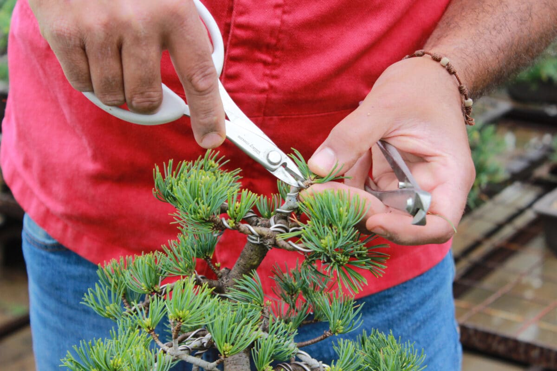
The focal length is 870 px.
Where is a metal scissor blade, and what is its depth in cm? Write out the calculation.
Position in the image: (257, 143)
Edges: (218, 81), (298, 186)
Span in the image = √((298 − 218)² + (186 − 81)²) = 132 px
True span ≈ 8.5 cm
Distance = focal length × true span ÷ span in the image = 870 × 8.5 ÷ 132 = 56.0 cm
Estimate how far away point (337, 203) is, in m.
0.506
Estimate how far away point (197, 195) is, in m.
0.521
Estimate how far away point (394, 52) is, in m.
0.660
